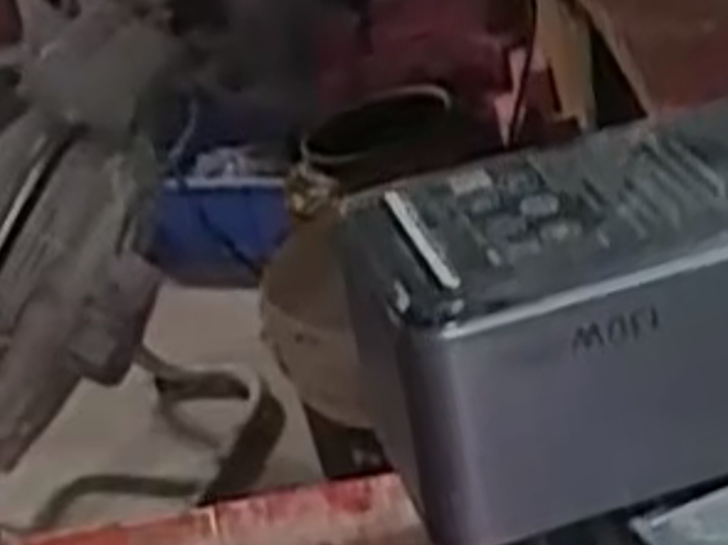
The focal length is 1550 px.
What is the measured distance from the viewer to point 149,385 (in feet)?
6.168

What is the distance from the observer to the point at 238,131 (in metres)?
2.278

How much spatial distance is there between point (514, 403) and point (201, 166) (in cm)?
201.4

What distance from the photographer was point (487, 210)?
0.867ft

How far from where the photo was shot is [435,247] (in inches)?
10.12

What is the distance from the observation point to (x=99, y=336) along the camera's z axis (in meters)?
1.572

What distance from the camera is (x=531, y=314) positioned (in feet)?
0.789

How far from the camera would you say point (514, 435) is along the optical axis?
0.818ft

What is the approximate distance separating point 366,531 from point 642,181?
125mm

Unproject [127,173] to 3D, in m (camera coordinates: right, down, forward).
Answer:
(-0.237, -0.098, 1.604)

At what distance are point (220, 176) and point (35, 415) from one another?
0.726 m

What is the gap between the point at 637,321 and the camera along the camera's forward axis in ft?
0.810

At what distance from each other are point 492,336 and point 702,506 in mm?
56

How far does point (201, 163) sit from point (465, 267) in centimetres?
199.4

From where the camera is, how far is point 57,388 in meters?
1.630

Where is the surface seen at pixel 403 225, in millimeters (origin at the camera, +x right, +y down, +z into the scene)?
(7, -8, 263)

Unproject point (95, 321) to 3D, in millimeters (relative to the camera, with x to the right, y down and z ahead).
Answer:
(-262, 49, 1553)

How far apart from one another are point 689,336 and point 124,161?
53.61 inches
